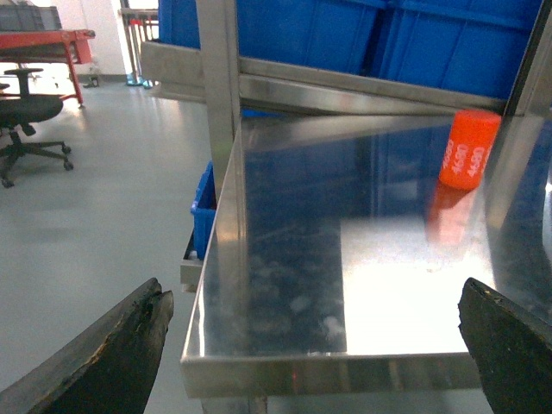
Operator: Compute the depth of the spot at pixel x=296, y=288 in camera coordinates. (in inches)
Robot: 10.6 in.
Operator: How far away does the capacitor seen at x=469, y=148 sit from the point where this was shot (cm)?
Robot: 39.2 cm.
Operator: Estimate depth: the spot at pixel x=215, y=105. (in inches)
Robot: 26.6 in.
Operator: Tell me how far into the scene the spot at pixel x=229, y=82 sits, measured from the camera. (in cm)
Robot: 65.6 cm.
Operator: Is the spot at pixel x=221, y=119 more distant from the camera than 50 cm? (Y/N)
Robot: Y.
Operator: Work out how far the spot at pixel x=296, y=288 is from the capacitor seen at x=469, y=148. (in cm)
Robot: 27.0 cm.
